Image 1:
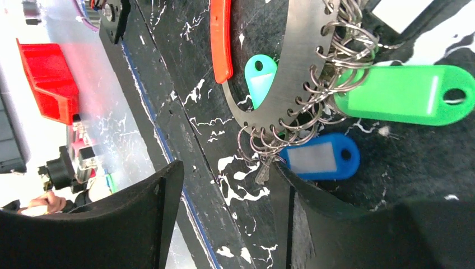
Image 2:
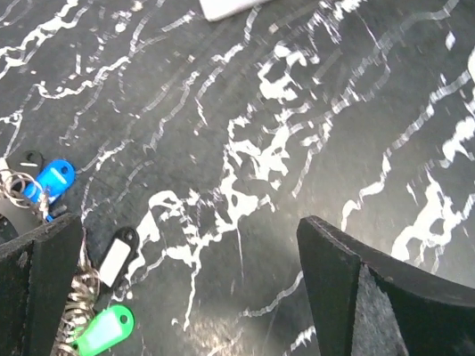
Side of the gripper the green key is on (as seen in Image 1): right
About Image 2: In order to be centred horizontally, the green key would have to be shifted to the right.
